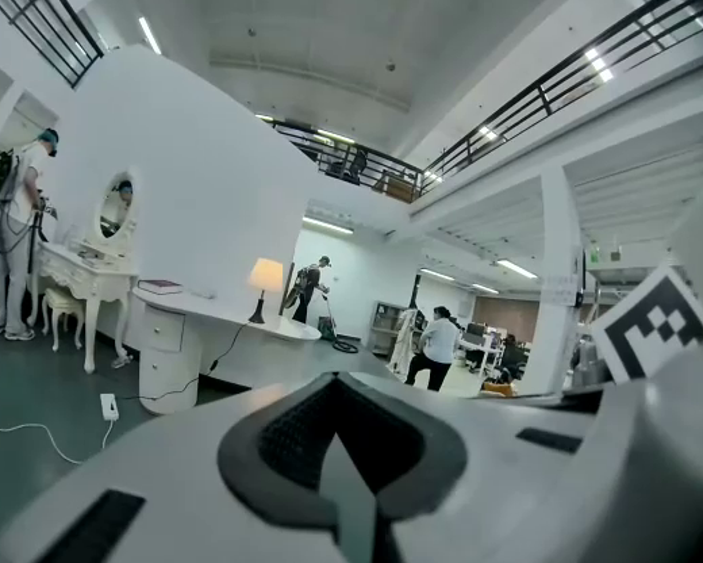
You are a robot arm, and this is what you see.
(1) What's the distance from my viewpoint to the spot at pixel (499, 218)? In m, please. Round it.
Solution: 2.75
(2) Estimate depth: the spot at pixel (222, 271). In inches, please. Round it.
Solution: 55
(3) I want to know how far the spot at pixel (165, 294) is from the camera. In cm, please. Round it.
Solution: 96
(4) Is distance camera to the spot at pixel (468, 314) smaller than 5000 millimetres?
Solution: no
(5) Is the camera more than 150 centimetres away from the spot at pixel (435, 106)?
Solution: yes
